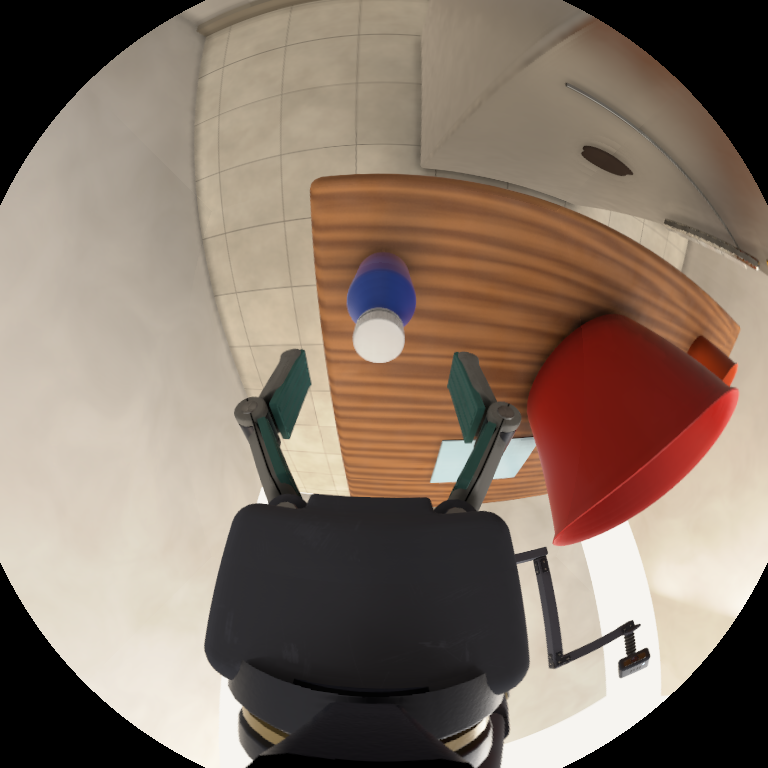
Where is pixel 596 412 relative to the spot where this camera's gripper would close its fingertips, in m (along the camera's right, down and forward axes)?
(0.196, 0.031, 0.038)

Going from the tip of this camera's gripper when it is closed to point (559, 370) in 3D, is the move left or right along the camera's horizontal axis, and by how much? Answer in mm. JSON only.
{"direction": "right", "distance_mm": 203}

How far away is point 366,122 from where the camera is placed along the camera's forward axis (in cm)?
58.8

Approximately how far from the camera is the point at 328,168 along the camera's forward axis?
711 mm

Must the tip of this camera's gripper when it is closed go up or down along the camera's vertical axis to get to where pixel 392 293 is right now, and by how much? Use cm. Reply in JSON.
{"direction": "up", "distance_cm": 4.8}

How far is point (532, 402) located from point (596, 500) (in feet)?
0.570

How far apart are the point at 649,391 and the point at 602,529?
26.8 cm

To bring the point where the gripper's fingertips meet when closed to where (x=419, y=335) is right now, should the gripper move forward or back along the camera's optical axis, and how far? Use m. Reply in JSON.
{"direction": "forward", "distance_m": 0.129}

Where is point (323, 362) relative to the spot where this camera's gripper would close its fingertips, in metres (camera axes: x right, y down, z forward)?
(-0.308, -0.105, 1.147)

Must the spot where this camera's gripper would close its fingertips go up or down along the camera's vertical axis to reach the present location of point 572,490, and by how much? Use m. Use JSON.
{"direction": "down", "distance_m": 0.104}

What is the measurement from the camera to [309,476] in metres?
2.009

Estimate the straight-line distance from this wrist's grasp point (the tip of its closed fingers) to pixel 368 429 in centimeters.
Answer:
23.5

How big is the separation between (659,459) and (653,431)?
26.8 cm

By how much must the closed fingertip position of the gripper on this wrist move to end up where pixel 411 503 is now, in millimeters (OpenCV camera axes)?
(10, 35, -77)

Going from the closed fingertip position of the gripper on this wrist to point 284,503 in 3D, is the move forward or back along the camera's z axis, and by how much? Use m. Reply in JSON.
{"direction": "back", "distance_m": 0.072}

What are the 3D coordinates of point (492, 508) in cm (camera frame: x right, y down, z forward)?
(104.1, 119.5, 209.6)

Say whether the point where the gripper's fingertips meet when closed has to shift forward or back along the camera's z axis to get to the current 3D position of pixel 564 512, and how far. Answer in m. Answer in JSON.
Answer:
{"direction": "forward", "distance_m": 0.045}

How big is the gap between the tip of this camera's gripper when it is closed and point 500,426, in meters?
0.069

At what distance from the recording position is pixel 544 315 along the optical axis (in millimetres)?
242

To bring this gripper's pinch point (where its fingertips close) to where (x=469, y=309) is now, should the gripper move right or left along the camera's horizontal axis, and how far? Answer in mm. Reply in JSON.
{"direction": "right", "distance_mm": 91}
